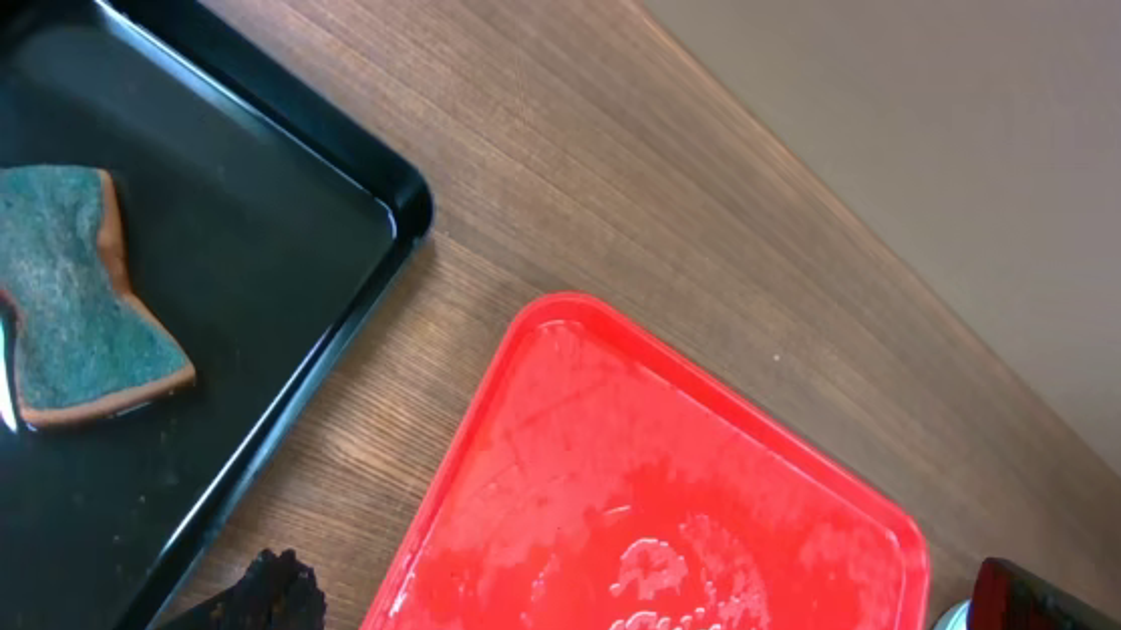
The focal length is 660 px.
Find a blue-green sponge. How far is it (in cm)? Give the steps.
Location: (101, 359)
Opposite edges: (72, 167), (109, 414)
Span in pixels = √((109 − 72)² + (414 − 167)²) = 250 px
Physical span ≈ 9.4 cm
Depth = focal length × physical span ÷ span in pixels = 660 × 9.4 ÷ 250 = 24.8 cm
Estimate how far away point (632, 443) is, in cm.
40.4
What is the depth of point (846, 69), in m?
0.46
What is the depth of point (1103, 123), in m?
0.43
